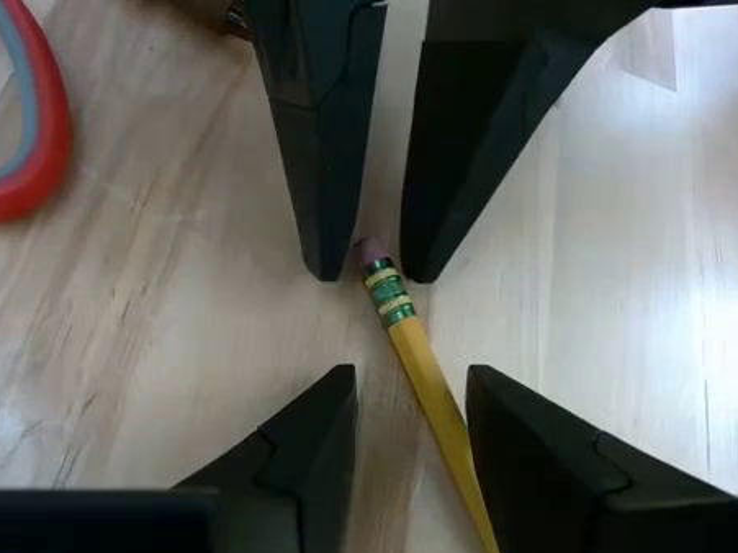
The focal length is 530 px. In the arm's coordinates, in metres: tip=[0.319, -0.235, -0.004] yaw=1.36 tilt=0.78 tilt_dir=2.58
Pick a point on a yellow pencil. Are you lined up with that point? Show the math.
Yellow pencil: at (414, 359)
Going straight down, the gripper lands at: (404, 397)
Error right in the picture: about 0.001 m
Error up in the picture: about 0.007 m
Picture right, in the arm's axes = (cos(yaw), sin(yaw)) = (cos(1.36), sin(1.36)) = (0.209, 0.978)
Picture up, in the arm's axes = (-sin(yaw), cos(yaw)) = (-0.978, 0.209)
Move = error right * picture right + error up * picture up = 0.001 * (0.209, 0.978) + 0.007 * (-0.978, 0.209) = (-0.007, 0.002) m
Target = tip + move = (0.319, -0.235) + (-0.007, 0.002) = (0.312, -0.233) m
Length of the move = sqrt((-0.007)^2 + 0.002^2) = 0.007 m
Lined up (within 0.02 m)? 0.007 < 0.02, so yes
